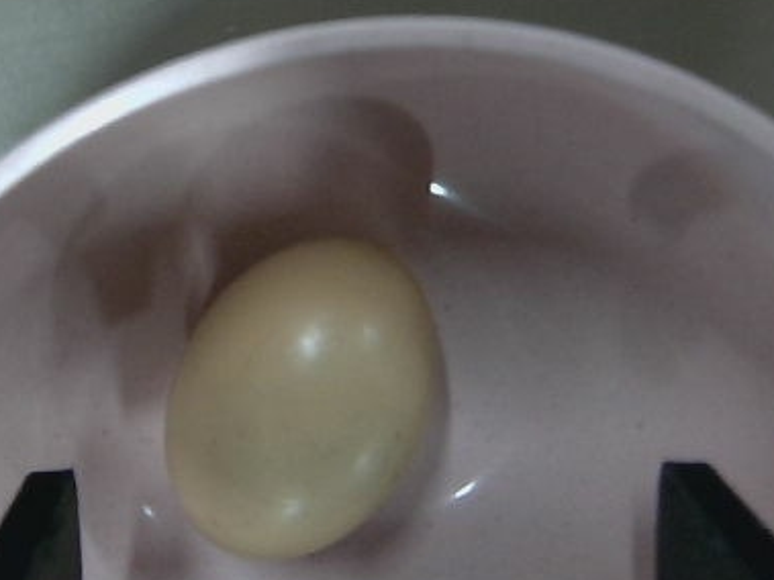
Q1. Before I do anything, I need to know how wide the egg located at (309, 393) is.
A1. 41 mm wide.

